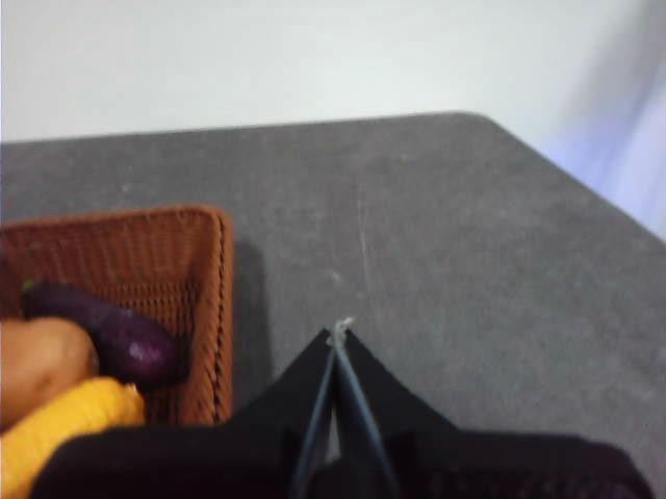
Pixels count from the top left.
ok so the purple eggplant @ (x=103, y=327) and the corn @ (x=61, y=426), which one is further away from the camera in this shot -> purple eggplant
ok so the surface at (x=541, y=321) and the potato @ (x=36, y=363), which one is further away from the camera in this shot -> surface at (x=541, y=321)
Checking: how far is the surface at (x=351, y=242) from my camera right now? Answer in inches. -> 18.3
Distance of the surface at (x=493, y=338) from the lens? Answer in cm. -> 35.9
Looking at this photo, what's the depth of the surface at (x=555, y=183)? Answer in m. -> 0.576
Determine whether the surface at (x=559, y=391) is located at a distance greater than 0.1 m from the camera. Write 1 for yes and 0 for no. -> 1
